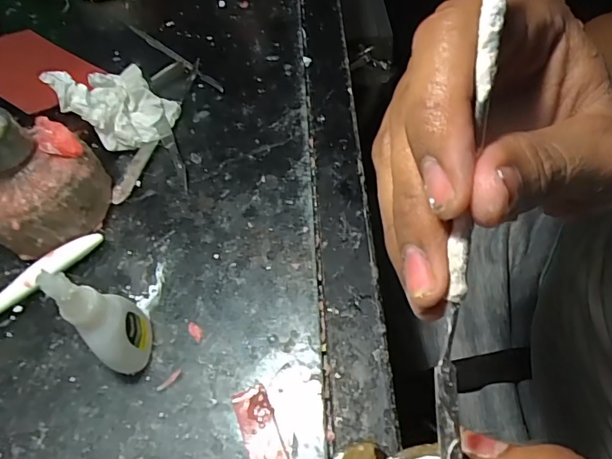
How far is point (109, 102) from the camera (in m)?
0.310
